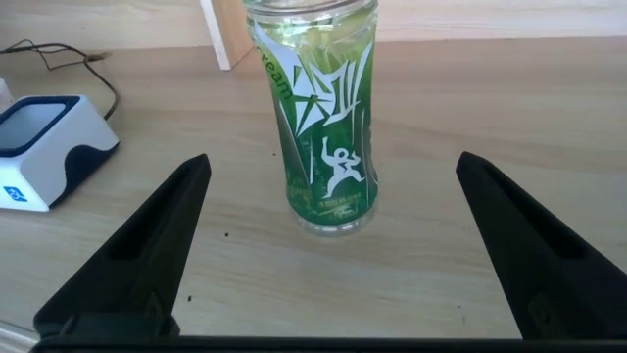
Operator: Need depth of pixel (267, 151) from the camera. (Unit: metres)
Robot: I'd say 0.305 metres.
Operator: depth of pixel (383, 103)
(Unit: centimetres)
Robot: The depth is 34.9 centimetres.
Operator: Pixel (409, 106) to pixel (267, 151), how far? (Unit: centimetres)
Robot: Roughly 15.7 centimetres.
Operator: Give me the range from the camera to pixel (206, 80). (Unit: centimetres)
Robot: It's about 44.0 centimetres away.
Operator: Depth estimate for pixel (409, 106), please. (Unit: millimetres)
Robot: Around 338 millimetres.
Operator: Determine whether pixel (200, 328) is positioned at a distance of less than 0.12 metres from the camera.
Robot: no
